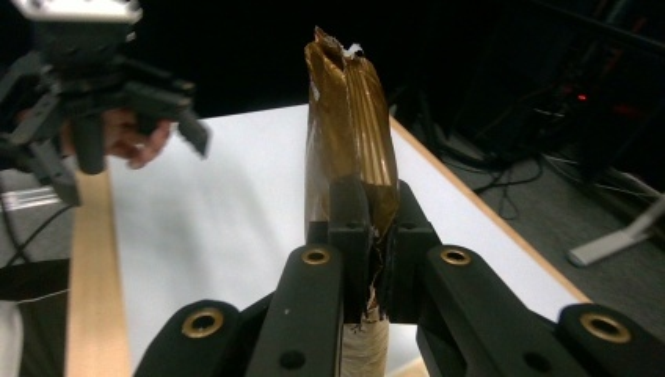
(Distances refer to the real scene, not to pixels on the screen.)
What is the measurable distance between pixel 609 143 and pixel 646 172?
1.580 feet

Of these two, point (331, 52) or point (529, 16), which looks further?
point (529, 16)

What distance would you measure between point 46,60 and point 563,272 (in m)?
1.603

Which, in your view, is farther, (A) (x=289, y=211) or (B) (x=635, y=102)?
(B) (x=635, y=102)

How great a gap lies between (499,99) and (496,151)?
0.278 metres

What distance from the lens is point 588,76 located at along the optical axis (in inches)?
68.83

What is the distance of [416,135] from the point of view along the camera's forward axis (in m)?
1.826

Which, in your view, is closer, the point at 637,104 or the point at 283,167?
the point at 283,167

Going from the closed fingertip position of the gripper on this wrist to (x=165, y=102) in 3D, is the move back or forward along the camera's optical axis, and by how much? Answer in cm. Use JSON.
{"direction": "forward", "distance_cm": 15.5}

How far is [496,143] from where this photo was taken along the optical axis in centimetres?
167.4

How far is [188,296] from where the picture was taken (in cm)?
37.7

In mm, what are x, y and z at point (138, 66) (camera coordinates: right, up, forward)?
(-156, 99, 274)

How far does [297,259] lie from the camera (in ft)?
0.234

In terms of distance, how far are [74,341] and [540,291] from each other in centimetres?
54.1

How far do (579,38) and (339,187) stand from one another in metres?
1.602

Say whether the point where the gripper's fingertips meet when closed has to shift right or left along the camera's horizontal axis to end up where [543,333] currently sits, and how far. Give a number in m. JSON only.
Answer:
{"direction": "right", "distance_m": 0.024}

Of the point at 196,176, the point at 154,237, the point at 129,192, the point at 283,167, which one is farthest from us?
the point at 283,167

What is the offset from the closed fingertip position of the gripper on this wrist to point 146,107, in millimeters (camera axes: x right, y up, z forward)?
(-154, 73, 154)

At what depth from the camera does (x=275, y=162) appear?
1.861 feet

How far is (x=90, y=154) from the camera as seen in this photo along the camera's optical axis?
28.6 cm

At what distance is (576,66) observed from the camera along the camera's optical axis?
174.7 cm

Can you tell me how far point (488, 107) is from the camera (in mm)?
1606

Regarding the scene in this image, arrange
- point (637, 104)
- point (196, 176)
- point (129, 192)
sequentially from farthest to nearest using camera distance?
point (637, 104) > point (196, 176) > point (129, 192)

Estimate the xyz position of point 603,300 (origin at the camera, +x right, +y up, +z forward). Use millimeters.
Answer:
(1003, -410, 1244)

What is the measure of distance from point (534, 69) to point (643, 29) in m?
0.681

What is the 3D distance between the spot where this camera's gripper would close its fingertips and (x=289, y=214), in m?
0.381

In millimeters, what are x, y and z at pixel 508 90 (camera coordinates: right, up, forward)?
(790, 439, 1503)
